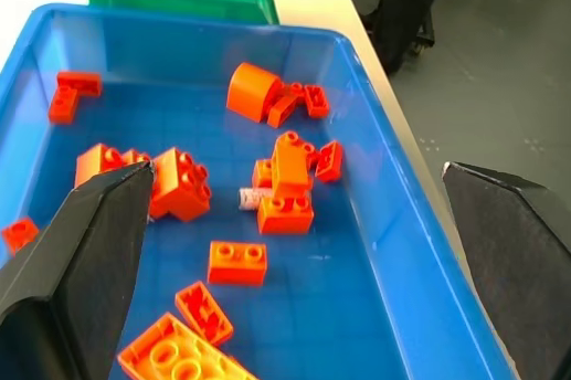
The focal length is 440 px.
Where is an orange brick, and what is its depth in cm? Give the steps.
Position in the image: (236, 263)
Edge pixels: (209, 261), (267, 265)
Size in pixels = √((267 - 209)² + (265 - 261)²) = 58 px
True size ≈ 3.1 cm
Depth = focal length · true size / size in pixels = 440 · 3.1 / 58 = 23.5 cm
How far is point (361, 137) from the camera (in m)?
0.29
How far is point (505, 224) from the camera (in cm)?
7.8
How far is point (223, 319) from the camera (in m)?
0.21
